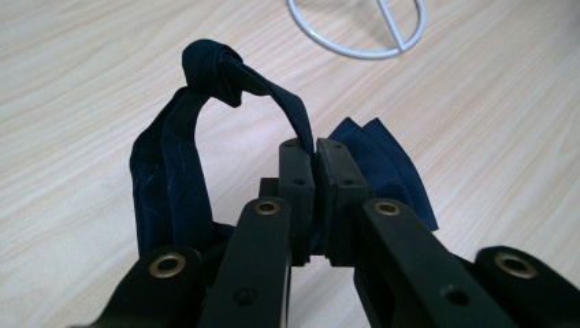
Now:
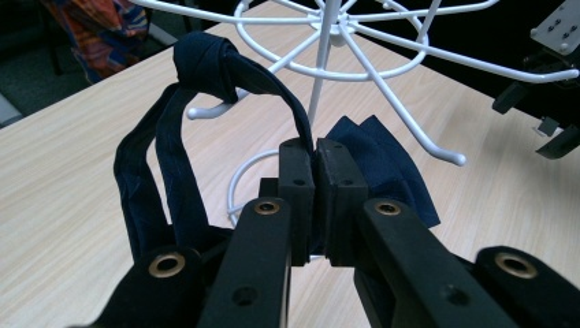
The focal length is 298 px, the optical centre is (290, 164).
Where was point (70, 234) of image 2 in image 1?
out of view
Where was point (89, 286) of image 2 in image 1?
[140, 28]
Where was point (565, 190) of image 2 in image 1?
out of view
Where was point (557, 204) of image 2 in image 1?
out of view
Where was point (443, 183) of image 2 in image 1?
[532, 30]
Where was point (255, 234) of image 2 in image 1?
on the gripper
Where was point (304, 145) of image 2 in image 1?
on the gripper
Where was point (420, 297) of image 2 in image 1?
on the gripper
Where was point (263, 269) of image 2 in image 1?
on the gripper
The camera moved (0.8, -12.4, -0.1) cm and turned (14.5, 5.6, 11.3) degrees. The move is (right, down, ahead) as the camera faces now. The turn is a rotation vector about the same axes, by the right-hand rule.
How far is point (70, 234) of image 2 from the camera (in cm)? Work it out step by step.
In image 1: out of view, so can't triangulate
Estimated depth ≈ 27.1 cm
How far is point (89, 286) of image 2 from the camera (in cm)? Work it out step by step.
In image 1: (140, 28)
Lens distortion: small
With the camera's turn undone = (140, 28) rotated by (-14.5, -5.6, -11.3) degrees = (97, 139)
Disparity in y = 139 − 286 = -147 px
Pixels from centre = 139 − 164 = -25 px
Depth = (focal length × move down − pixels from centre × move ahead) ÷ disparity = (298 × (-12.4) − (-25) × (-0.1)) ÷ (-147) = (-3695.2 − 2.5) ÷ (-147) = -3697.7 ÷ (-147) = 25.2 cm
